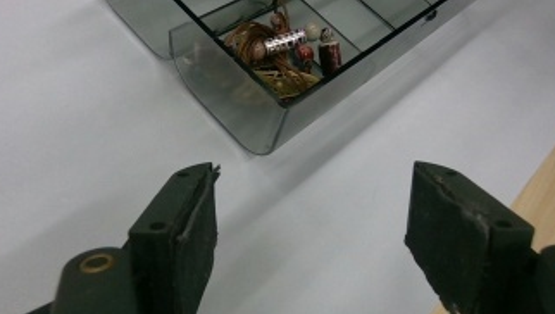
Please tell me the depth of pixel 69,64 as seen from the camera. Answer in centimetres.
About 16.2 centimetres
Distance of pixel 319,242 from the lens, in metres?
About 0.146 metres
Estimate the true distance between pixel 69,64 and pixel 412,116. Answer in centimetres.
About 16.0 centimetres
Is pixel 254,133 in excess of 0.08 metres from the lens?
Yes
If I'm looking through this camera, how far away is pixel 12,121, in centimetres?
About 14.5 centimetres
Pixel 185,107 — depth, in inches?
About 6.4 inches
